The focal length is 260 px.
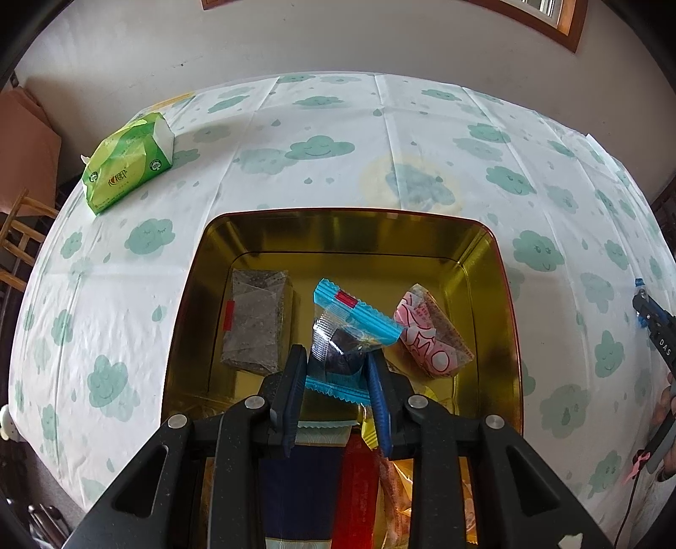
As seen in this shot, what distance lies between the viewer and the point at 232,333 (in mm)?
135

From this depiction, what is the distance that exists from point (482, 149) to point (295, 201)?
23.2 centimetres

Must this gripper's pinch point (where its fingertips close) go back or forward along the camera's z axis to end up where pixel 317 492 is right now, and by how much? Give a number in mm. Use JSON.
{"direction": "back", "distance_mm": 33}

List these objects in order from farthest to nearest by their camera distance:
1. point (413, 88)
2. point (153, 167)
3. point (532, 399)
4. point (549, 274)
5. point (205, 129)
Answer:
point (413, 88) → point (205, 129) → point (153, 167) → point (549, 274) → point (532, 399)

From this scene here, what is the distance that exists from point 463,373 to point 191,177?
0.314 m

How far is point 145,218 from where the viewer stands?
0.712ft

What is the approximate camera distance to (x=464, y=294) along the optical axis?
6.67 inches

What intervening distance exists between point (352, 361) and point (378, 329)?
0.059ft

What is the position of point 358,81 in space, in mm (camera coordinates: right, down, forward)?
(37, -335, 326)

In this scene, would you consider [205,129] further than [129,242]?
Yes

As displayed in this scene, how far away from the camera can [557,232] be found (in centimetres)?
19.5

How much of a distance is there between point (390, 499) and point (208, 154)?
1.170 ft

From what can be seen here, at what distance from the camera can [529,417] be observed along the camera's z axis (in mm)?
131

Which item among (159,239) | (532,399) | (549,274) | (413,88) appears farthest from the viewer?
(413,88)

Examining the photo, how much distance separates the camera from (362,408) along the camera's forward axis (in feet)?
0.399

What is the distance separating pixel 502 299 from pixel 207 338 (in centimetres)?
17.6

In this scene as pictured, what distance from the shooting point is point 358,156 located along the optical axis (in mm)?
235

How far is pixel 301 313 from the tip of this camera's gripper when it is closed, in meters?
0.050

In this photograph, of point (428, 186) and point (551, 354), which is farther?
point (428, 186)

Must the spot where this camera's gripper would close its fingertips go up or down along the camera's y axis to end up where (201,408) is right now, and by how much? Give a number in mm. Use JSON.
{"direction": "down", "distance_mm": 40}

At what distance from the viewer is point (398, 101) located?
0.952 feet

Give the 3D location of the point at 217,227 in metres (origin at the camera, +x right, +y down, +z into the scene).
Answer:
(-0.072, -0.036, 0.144)

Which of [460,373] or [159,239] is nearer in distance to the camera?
[460,373]

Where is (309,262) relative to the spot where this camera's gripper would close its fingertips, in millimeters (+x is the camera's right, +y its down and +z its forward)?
(-19, -53, 54)

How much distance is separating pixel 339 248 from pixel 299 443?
0.126 metres

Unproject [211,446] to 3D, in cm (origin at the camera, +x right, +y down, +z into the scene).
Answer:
(-3.8, 4.8, 6.1)

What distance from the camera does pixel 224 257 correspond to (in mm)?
163
